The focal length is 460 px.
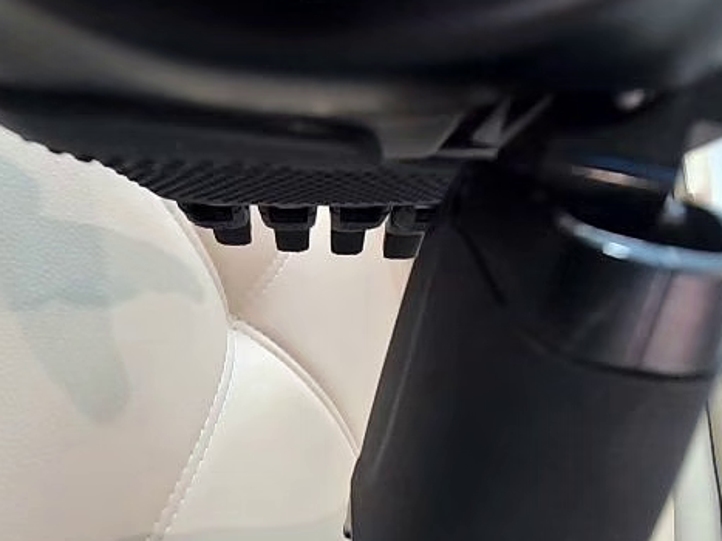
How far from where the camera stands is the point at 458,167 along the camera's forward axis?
63 mm

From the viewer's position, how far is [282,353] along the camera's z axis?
0.329m

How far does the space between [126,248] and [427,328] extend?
0.199m

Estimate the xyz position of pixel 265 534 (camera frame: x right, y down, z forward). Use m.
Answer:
(-0.067, 0.184, 0.303)

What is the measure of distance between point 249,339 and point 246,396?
0.124 ft

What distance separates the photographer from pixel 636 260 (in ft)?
0.151

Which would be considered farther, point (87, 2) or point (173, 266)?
point (173, 266)

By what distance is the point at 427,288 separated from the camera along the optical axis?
62mm

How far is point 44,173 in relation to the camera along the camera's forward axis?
18.5cm

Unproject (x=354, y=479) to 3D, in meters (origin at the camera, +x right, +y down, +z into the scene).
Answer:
(-0.001, 0.036, 0.077)

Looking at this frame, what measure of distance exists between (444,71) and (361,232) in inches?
3.70

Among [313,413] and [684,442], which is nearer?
[684,442]

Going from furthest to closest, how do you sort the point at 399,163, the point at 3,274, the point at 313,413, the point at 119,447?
the point at 313,413
the point at 119,447
the point at 3,274
the point at 399,163

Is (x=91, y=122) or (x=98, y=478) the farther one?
(x=98, y=478)

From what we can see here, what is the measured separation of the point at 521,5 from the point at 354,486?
0.230ft

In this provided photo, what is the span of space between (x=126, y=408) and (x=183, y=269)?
0.257ft

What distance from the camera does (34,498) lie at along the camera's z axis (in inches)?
6.78

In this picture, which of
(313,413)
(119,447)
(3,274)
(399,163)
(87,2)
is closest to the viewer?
(87,2)

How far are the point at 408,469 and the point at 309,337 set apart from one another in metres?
0.306

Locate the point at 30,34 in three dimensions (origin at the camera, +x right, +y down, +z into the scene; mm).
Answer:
(-32, -23, 45)

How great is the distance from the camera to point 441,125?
0.055m

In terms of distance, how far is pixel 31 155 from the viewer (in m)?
0.181

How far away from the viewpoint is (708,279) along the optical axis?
46 mm
